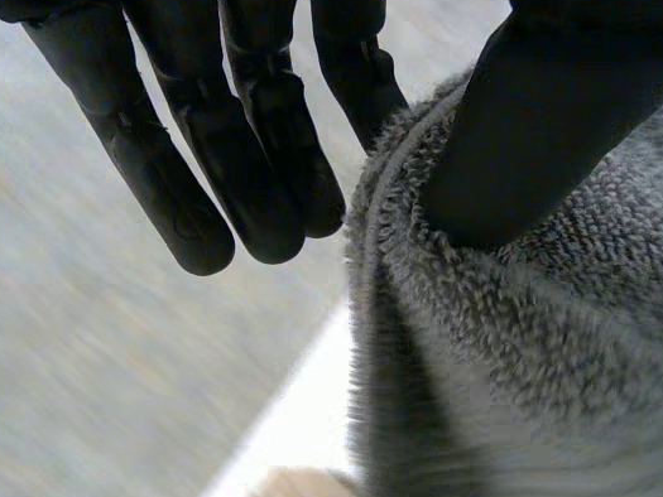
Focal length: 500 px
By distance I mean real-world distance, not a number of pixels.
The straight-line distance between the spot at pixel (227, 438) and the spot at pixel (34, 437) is 20.5cm.
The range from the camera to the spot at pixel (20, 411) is 49.6cm.
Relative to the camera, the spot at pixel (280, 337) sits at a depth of 61.8cm.
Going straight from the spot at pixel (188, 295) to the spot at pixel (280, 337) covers 12.6cm.
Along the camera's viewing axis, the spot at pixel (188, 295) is 56.9cm out.
